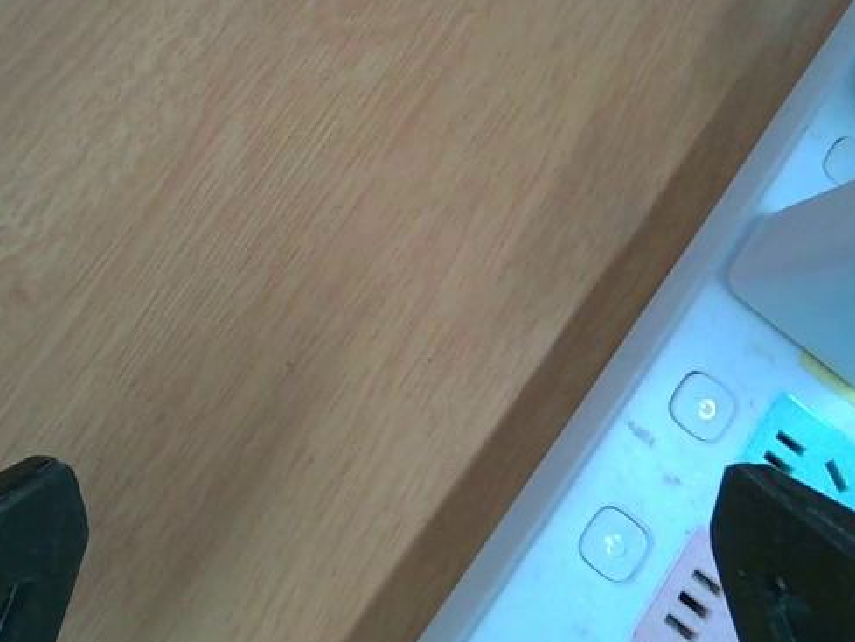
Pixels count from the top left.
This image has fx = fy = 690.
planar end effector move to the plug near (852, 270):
9.3 centimeters to the right, 0.9 centimeters up
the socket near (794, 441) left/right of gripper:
Right
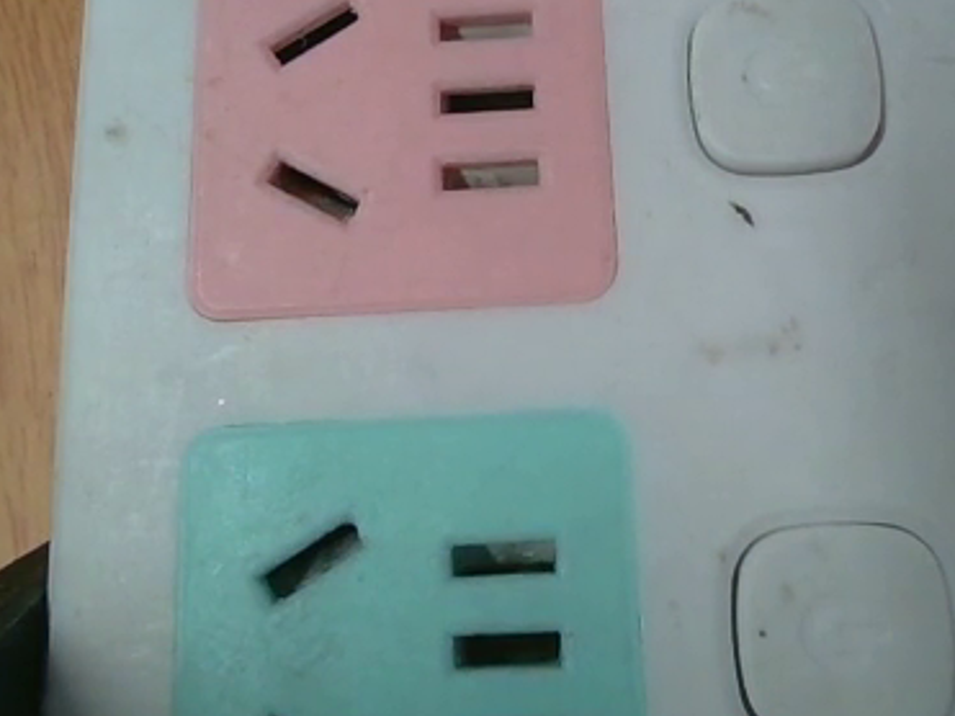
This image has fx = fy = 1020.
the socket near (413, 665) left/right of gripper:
Left
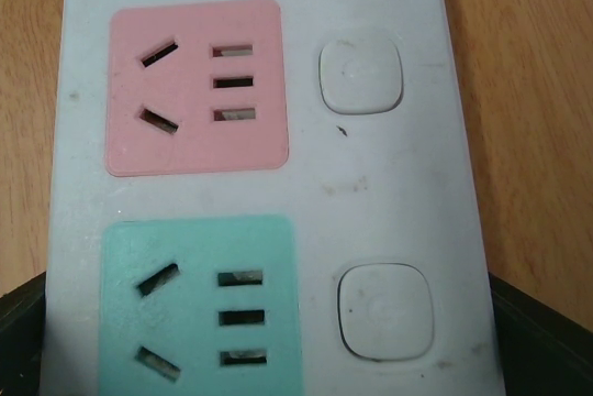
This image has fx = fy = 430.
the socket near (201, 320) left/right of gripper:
Left
